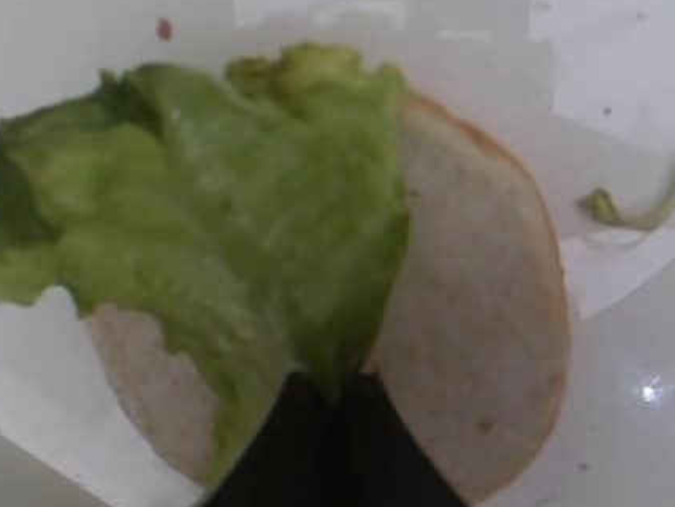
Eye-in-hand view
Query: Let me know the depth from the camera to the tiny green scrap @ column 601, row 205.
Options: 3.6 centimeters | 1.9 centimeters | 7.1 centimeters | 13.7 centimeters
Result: 13.7 centimeters
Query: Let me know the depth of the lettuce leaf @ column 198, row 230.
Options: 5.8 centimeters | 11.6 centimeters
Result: 11.6 centimeters
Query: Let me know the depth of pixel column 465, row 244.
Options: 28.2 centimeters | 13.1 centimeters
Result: 13.1 centimeters
